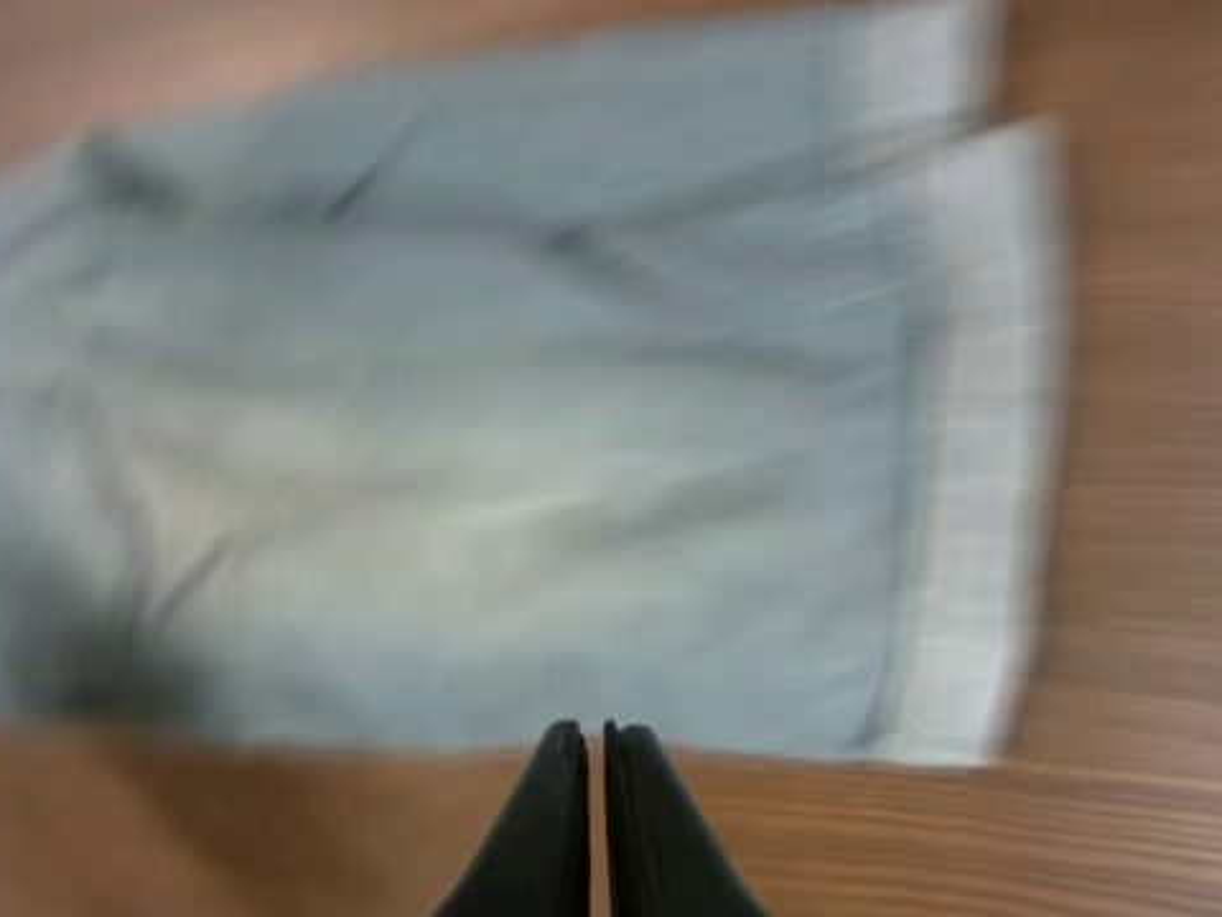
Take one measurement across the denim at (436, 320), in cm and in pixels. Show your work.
Physical size ≈ 26.0 cm
Endpoints: (436, 64), (436, 750)
Size in pixels = 750 - 64 = 686 px
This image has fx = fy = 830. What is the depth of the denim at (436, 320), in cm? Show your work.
Depth = focal length * physical size / size in pixels = 830 * 26.0 / 686 = 31.5 cm
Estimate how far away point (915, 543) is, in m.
0.265
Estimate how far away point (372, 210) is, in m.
0.293
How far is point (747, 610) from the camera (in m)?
0.286
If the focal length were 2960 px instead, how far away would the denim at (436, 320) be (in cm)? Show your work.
Depth = focal length * physical size / size in pixels = 2960 * 26.0 / 686 = 112.2 cm
